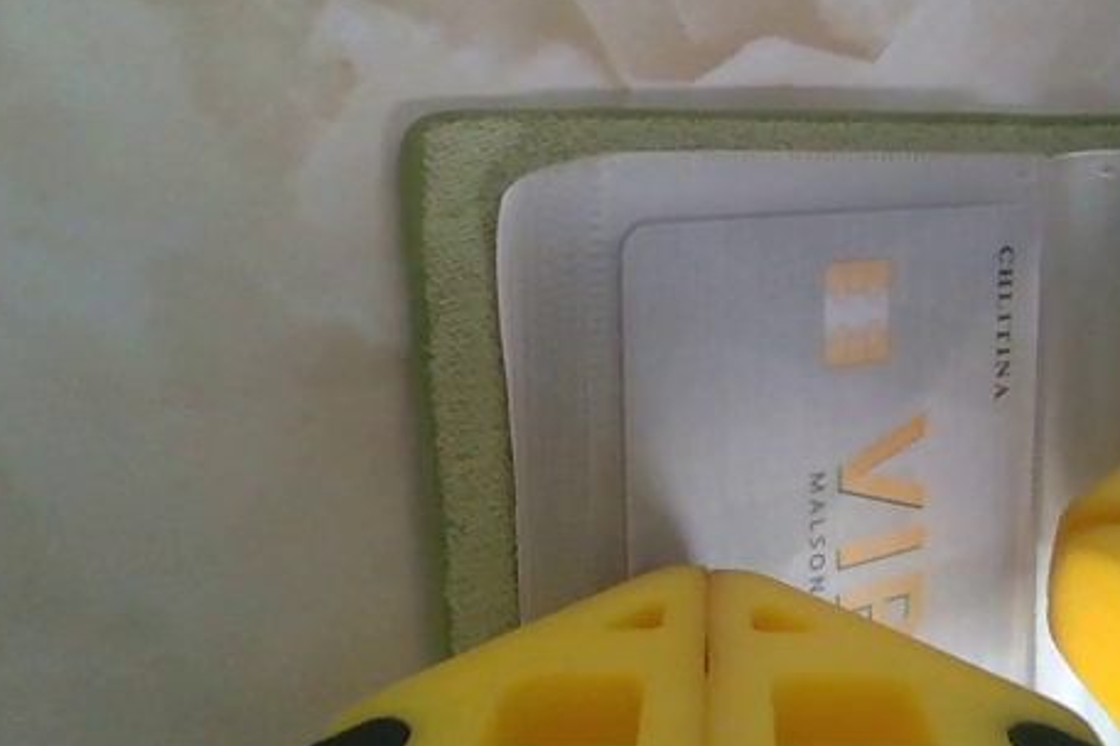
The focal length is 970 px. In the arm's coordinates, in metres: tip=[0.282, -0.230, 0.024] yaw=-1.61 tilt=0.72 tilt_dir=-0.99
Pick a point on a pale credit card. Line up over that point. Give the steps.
Pale credit card: at (787, 384)
Where the gripper would land: (643, 583)
Gap right in the image ≈ 0.014 m
Gap up in the image ≈ 0.021 m
Image right, in the arm's axes = (cos(yaw), sin(yaw)) = (cos(-1.61), sin(-1.61)) = (-0.039, -0.999)
Image up, in the arm's axes = (-sin(yaw), cos(yaw)) = (0.999, -0.039)
Move = gap right × image right + gap up × image up = 0.014 × (-0.039, -0.999) + 0.021 × (0.999, -0.039) = (0.020, -0.015) m
New position = tip + move = (0.282, -0.230) + (0.020, -0.015) = (0.302, -0.245) m
Length of the move = √(0.020² + (-0.015)²) = 0.025 m
Lined up already (within 0.02 m)? 0.025 ≥ 0.02, so no
